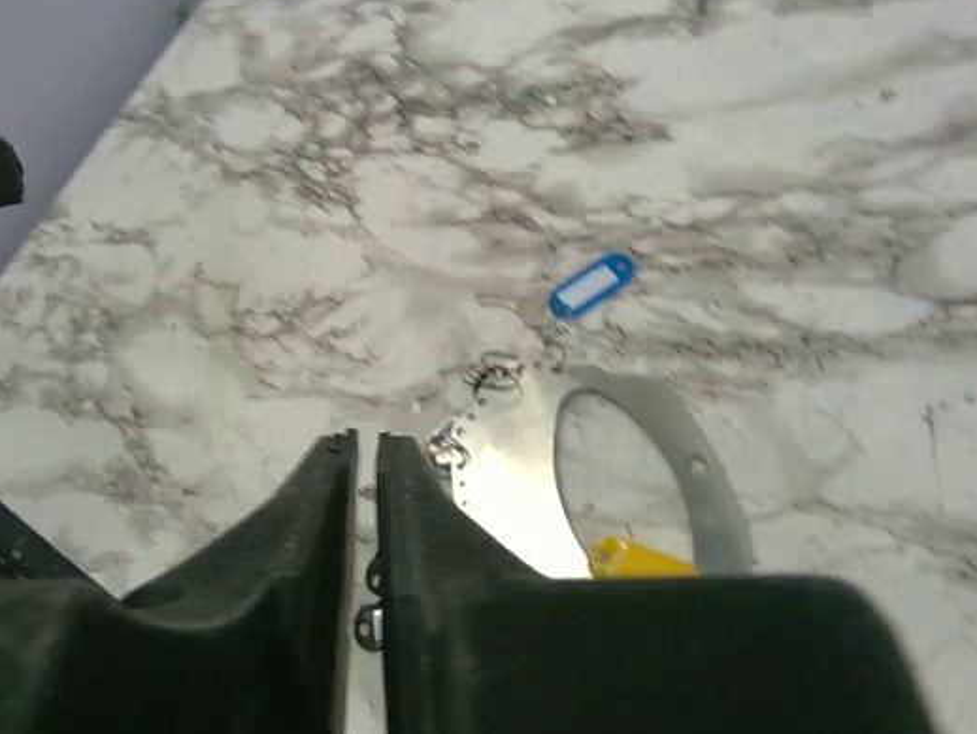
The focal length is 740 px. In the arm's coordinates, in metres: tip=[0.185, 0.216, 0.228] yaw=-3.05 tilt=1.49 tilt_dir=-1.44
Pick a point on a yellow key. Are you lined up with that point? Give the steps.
Yellow key: at (613, 559)
Spot straight below the gripper: (613, 666)
Gap right in the picture ≈ 0.010 m
Gap up in the picture ≈ 0.041 m
Picture right, in the arm's axes = (cos(yaw), sin(yaw)) = (cos(-3.05), sin(-3.05)) = (-0.996, -0.091)
Picture up, in the arm's axes = (-sin(yaw), cos(yaw)) = (0.091, -0.996)
Move = gap right · picture right + gap up · picture up = 0.010 · (-0.996, -0.091) + 0.041 · (0.091, -0.996) = (-0.006, -0.042) m
New position = tip + move = (0.185, 0.216) + (-0.006, -0.042) = (0.179, 0.174) m
Distance to move = √((-0.006)² + (-0.042)²) = 0.042 m
Lined up (within 0.02 m)? 0.042 ≥ 0.02, so no
